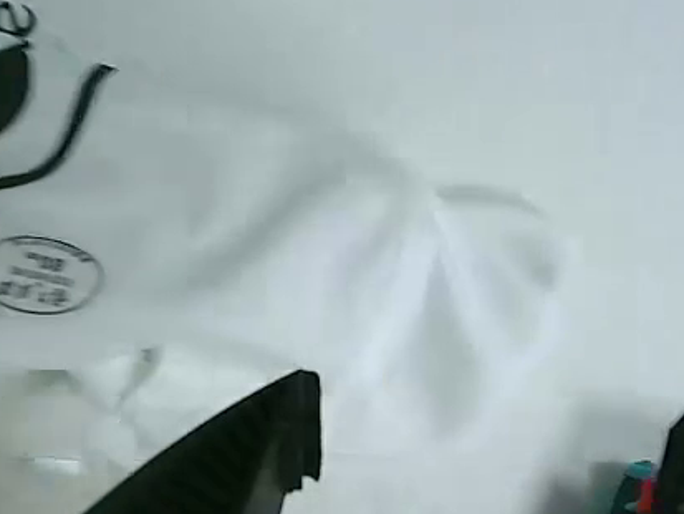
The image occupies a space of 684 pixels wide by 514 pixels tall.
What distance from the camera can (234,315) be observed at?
0.761 feet

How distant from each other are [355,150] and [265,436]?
143mm

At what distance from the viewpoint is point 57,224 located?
0.748 ft

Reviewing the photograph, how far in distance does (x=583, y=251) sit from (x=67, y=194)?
0.166 metres

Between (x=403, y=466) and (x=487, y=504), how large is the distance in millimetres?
30

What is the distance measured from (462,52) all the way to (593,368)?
0.114 meters

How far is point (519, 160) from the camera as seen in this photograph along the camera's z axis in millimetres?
249

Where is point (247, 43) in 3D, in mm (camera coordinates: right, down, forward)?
(-30, -68, 243)

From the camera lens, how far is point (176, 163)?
0.772ft

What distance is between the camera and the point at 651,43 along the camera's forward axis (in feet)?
0.855

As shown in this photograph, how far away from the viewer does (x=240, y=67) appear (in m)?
0.241

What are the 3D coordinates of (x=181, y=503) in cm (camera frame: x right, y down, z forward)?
(-2.1, 3.3, 9.9)

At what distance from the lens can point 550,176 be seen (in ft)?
0.820

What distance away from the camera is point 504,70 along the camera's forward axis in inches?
9.95

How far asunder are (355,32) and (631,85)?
0.317ft

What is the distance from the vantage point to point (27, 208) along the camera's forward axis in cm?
22.8

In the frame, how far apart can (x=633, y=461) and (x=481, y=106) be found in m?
0.127

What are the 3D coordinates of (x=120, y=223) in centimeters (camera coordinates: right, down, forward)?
(-6.8, -1.0, 23.1)
